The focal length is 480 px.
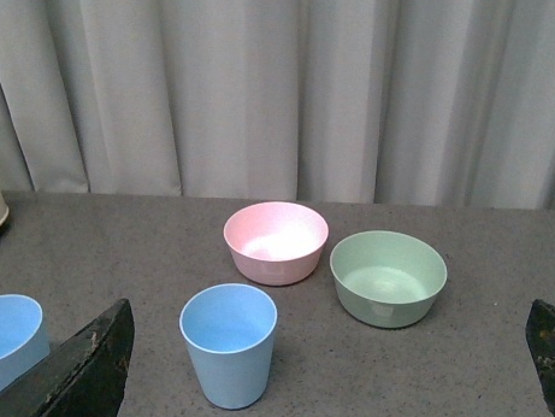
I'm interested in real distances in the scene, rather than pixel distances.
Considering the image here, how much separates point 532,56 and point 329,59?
0.261 metres

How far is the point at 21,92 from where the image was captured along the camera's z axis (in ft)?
2.040

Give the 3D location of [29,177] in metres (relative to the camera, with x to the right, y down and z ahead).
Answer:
(-0.375, -0.046, 0.724)

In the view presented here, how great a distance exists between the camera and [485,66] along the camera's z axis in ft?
2.065

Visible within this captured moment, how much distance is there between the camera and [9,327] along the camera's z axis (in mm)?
403

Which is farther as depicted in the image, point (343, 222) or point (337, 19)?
point (343, 222)

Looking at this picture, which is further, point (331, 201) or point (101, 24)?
point (331, 201)

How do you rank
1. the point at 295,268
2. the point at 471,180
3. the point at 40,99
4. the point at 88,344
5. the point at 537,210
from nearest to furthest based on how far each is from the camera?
the point at 88,344 → the point at 295,268 → the point at 40,99 → the point at 537,210 → the point at 471,180

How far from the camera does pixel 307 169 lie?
0.713 m

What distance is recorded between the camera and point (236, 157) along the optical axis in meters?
0.683

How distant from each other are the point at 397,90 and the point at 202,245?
0.335 meters

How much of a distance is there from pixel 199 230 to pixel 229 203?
0.259ft

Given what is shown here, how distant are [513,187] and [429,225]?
160 millimetres

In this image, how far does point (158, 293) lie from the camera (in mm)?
532

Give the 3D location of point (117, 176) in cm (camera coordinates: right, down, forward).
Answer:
(-23.3, -4.6, 69.8)

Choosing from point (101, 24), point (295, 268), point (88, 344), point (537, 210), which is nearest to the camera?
point (88, 344)

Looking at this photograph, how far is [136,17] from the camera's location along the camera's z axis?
1.881 feet

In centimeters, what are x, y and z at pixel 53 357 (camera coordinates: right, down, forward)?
(-3.7, 2.5, 7.9)

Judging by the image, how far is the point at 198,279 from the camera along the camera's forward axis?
0.551 m

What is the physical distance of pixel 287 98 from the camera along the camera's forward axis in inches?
25.02

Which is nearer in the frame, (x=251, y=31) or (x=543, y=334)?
(x=543, y=334)

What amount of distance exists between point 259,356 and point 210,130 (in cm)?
38.2

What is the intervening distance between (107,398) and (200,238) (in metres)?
0.539
